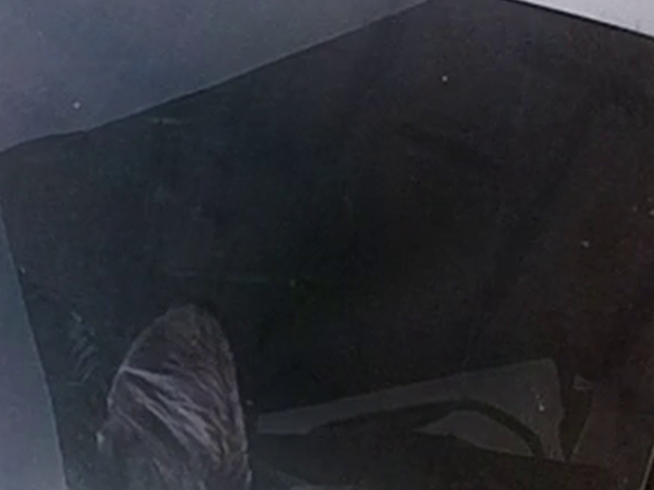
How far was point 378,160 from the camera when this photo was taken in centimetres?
11.8

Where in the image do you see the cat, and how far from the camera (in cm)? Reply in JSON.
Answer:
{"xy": [167, 428], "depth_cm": 13.0}

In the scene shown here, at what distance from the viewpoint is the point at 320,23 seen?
12.3 centimetres

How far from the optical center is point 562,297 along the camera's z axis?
106 mm

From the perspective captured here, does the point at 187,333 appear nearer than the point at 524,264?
No

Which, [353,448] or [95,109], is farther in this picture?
[95,109]

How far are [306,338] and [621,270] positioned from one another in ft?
0.16

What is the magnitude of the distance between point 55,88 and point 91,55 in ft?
0.04

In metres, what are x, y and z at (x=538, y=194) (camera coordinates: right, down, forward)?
(0.031, -0.007, 0.108)

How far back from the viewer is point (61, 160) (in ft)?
0.47

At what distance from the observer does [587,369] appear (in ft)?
0.34

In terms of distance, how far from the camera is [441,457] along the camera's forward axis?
11.2cm

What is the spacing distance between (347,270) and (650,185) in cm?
4.7

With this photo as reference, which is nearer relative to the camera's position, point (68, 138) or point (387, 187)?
point (387, 187)

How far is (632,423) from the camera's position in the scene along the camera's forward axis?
0.10 meters

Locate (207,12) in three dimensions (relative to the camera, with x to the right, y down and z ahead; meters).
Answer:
(-0.021, -0.041, 0.131)

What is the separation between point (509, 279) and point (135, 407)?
69 millimetres

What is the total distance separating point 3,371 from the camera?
0.15m
